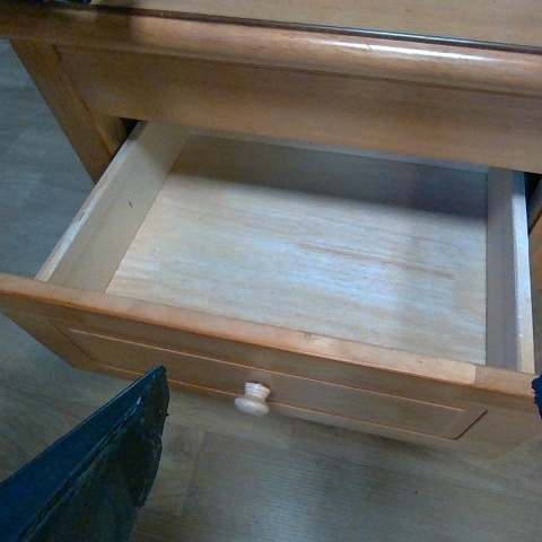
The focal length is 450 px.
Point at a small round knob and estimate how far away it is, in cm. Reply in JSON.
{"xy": [252, 398], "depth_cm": 30.3}
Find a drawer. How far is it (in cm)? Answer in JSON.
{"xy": [116, 216], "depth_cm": 39.2}
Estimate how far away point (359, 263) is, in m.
0.413
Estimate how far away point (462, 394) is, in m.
0.245
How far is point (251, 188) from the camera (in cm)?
46.5
